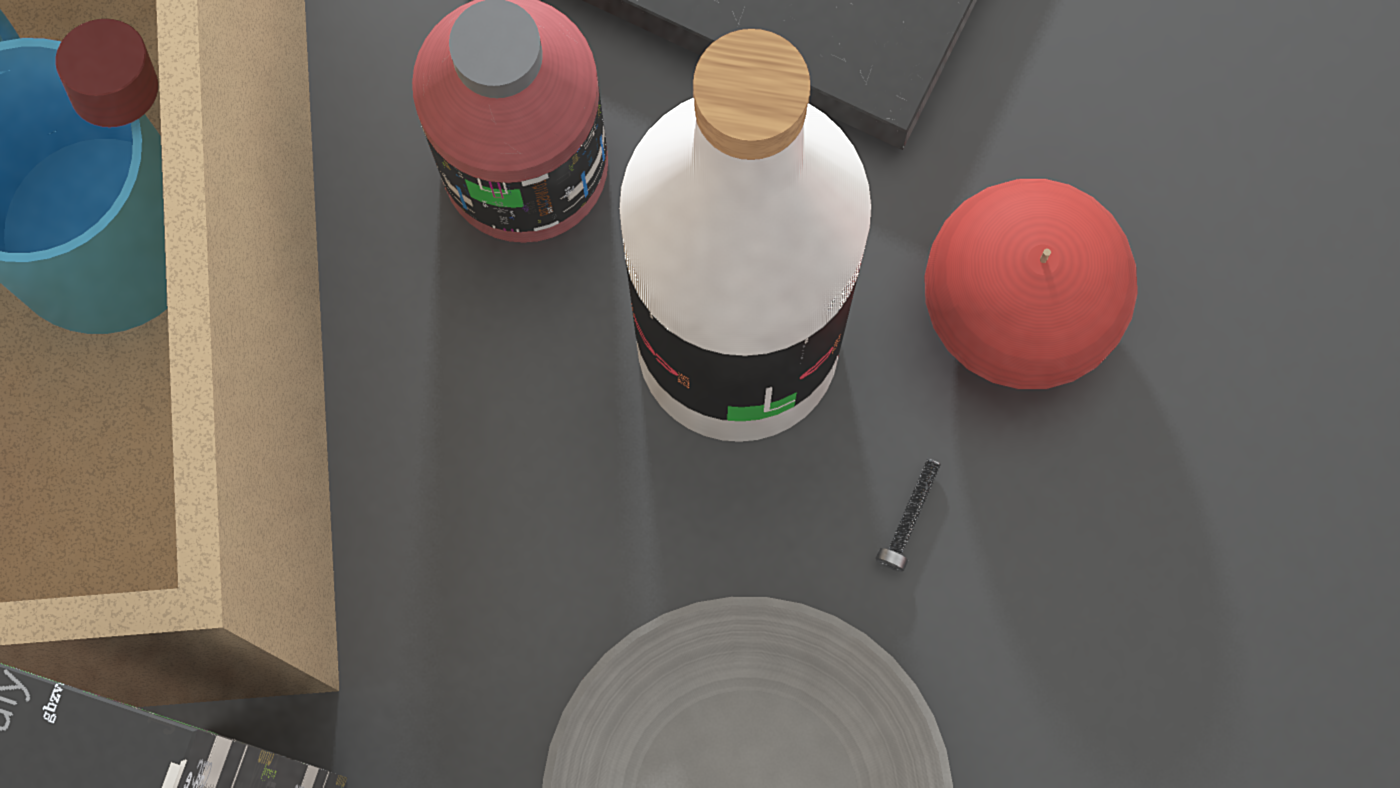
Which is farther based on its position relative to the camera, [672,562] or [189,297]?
[672,562]

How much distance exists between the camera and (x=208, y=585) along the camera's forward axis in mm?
687

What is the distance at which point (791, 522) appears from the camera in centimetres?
91.2

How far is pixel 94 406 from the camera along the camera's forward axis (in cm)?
91.8

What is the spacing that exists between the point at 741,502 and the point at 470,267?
0.448 feet

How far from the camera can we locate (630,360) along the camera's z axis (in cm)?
92.4

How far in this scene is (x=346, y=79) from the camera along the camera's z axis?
3.106ft

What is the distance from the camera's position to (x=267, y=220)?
82.0 centimetres

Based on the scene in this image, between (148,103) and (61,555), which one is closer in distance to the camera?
(148,103)

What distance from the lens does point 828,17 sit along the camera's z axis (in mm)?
927

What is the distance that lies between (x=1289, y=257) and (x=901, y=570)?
192mm

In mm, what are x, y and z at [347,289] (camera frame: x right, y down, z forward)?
(-133, -40, 930)

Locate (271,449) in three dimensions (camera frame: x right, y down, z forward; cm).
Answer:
(-13.8, 1.8, 79.1)

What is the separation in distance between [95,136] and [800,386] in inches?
11.54

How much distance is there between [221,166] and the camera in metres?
0.740

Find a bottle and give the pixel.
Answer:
(743,243)

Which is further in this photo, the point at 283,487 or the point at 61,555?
the point at 61,555

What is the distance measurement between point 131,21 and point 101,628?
0.341 meters
